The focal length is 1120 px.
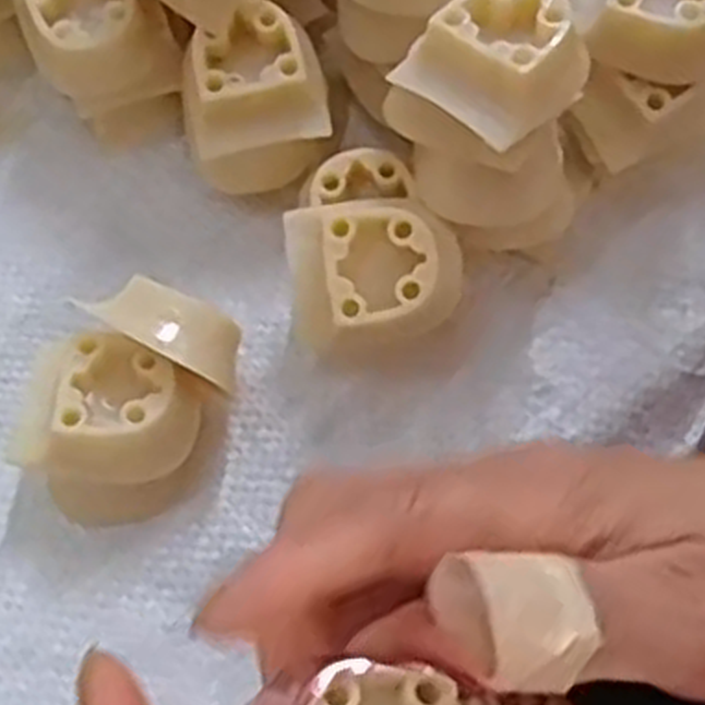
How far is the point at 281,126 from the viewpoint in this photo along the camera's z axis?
1.041 ft

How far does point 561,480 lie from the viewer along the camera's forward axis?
216 mm

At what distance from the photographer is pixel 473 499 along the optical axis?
0.211 m

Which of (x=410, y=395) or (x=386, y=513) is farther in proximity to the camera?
(x=410, y=395)

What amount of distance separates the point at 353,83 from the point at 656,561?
7.63 inches

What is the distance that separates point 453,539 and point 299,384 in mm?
118

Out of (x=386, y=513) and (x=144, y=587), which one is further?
(x=144, y=587)

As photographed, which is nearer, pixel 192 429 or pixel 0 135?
pixel 192 429

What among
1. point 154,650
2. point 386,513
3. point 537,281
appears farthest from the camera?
point 537,281

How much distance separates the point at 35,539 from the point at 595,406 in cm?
15.9

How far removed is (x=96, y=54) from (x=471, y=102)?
115 millimetres

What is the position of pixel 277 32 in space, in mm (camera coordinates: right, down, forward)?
(-21, -91, 313)

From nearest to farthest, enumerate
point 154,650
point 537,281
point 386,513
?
point 386,513, point 154,650, point 537,281

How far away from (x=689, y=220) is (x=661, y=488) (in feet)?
0.470

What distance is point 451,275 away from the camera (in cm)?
29.4

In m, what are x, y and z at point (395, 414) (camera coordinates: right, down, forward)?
(0.012, 0.017, 0.315)

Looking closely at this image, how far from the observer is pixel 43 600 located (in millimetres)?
295

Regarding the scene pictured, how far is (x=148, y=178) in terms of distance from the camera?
346 mm

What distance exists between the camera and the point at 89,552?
301 mm

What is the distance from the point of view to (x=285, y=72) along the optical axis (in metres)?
0.308

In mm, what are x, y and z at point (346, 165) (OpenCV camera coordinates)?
(-2, -52, 311)

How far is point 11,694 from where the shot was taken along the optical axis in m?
0.284

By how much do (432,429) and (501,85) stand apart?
9.8 centimetres
